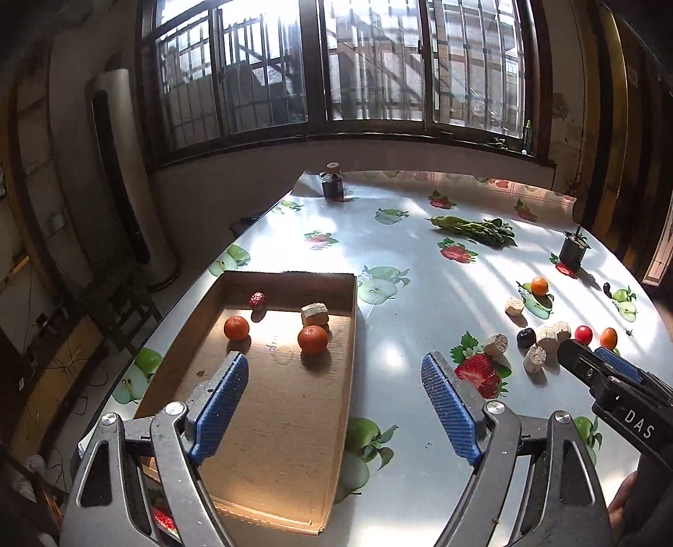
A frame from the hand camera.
the red date at x=258, y=299 camera range ... 33.8 cm
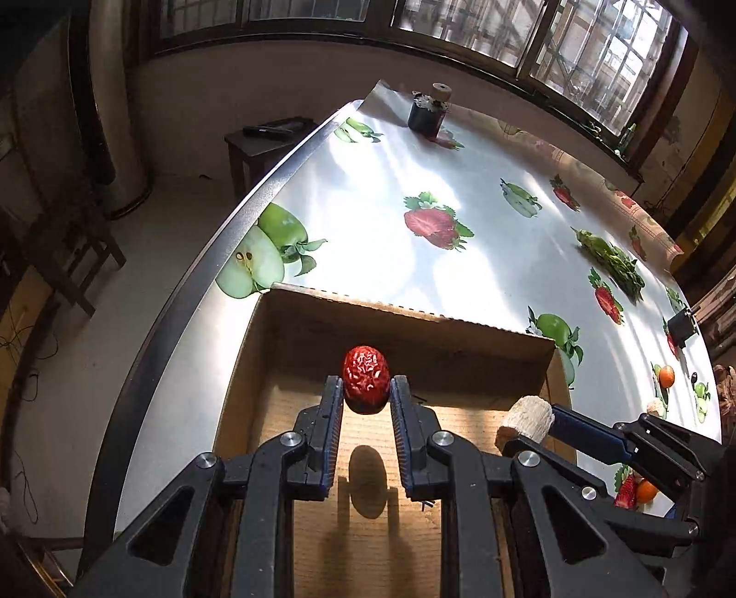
the shiny fruit-print cloth at x=460, y=175 camera range ... 34.4 cm
